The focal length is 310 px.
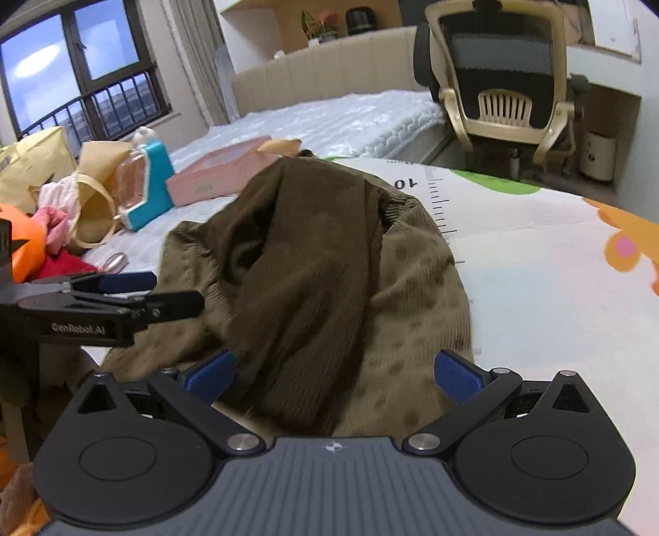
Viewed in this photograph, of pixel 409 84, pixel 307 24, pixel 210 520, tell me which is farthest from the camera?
pixel 307 24

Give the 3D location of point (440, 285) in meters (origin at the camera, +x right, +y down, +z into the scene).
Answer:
(0.081, 0.004, 0.226)

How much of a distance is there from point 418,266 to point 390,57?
1.346 metres

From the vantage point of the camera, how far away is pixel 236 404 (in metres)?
0.169

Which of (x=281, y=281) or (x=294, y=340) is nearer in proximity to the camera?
(x=294, y=340)

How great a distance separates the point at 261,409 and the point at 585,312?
0.248 metres

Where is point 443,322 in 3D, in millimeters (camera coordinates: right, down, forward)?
(73, 28, 196)

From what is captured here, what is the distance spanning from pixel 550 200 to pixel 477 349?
226 mm

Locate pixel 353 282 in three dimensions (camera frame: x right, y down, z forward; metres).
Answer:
(0.013, 0.002, 0.218)

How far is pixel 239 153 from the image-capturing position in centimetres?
66.9

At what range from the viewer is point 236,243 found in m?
0.267

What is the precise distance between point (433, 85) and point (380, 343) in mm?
1051

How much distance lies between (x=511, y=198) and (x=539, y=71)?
30.51 inches

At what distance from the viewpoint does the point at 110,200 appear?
1.911 feet

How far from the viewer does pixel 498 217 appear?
288 mm

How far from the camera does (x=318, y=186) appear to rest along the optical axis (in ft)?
1.042

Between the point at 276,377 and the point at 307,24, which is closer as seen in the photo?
the point at 276,377

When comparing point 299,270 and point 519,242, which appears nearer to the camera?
point 299,270

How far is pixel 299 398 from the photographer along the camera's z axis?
6.31 inches

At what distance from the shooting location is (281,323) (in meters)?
0.186

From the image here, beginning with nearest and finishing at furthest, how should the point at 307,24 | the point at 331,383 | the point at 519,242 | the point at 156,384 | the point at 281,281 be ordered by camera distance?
the point at 156,384 < the point at 331,383 < the point at 281,281 < the point at 519,242 < the point at 307,24

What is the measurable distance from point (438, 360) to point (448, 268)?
0.127 m

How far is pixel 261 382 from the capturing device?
0.171 m
